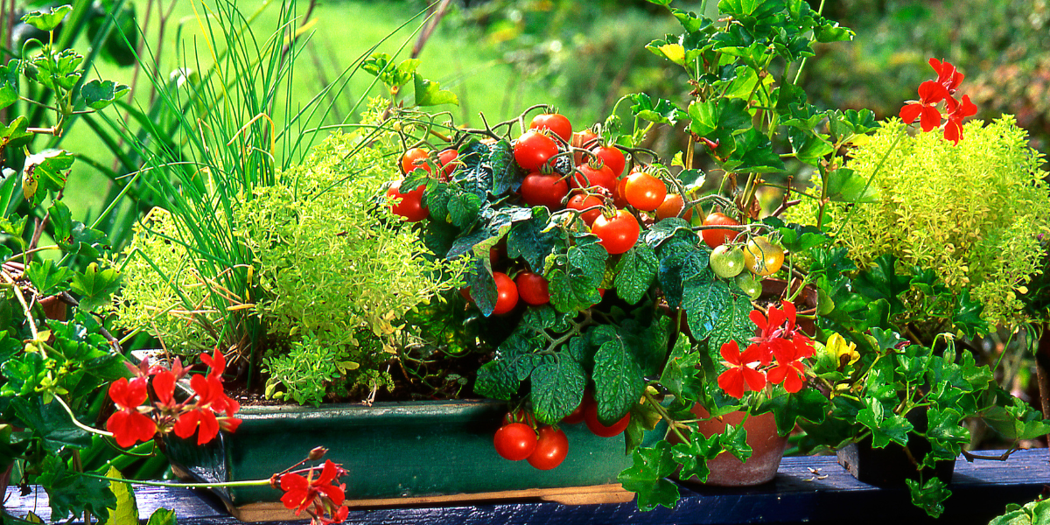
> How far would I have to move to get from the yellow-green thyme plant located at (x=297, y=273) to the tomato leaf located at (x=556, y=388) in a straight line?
A straight line from the yellow-green thyme plant located at (x=297, y=273) to the tomato leaf located at (x=556, y=388) would be 21.1 cm long.
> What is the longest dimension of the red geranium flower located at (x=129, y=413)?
The actual length of the red geranium flower located at (x=129, y=413) is close to 4.1 cm.
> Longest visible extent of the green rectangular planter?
The longest side of the green rectangular planter is approximately 38.1 cm.
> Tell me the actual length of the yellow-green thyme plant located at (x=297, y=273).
At full length, the yellow-green thyme plant located at (x=297, y=273) measures close to 25.9 cm.
